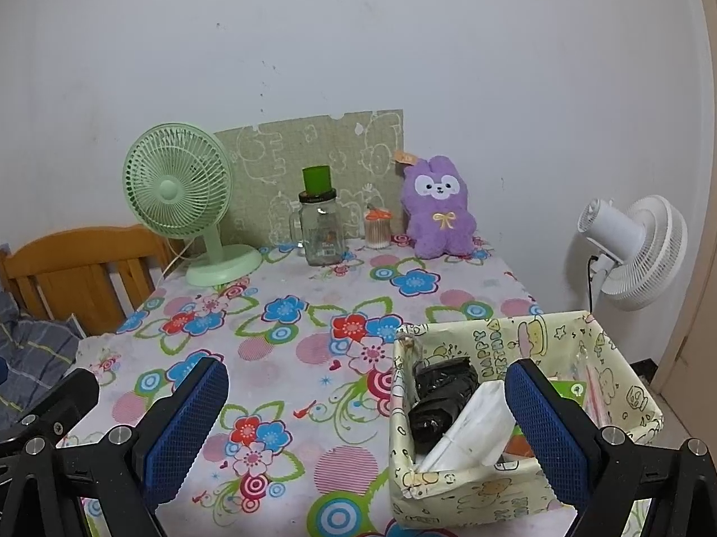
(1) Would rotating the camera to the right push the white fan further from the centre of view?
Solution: no
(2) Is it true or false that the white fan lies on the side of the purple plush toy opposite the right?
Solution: false
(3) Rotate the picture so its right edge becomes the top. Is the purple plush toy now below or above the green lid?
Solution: above
